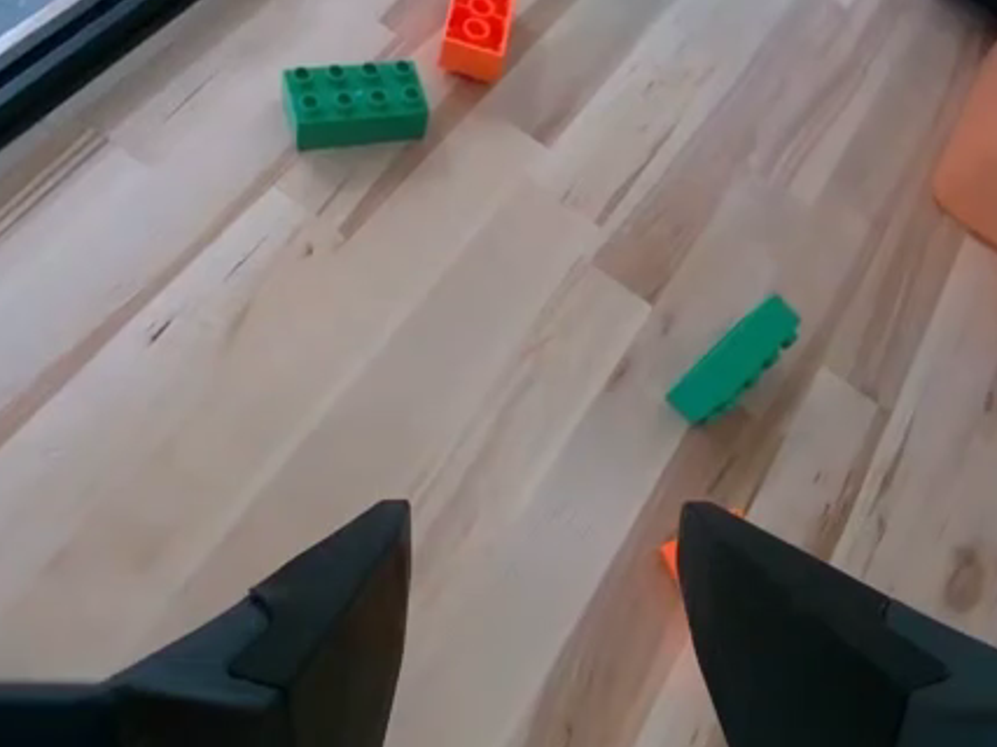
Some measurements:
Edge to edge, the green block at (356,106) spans 3.6 centimeters.
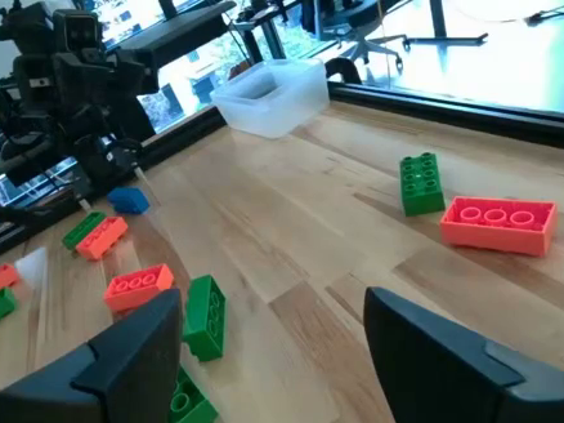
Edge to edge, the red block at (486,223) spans 3.6 centimeters.
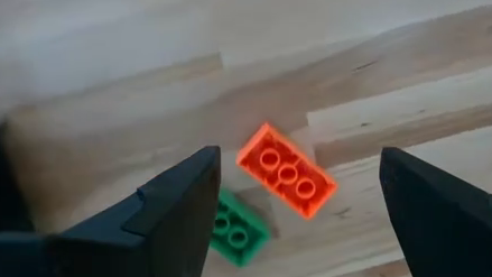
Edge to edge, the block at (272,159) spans 3.3 centimeters.
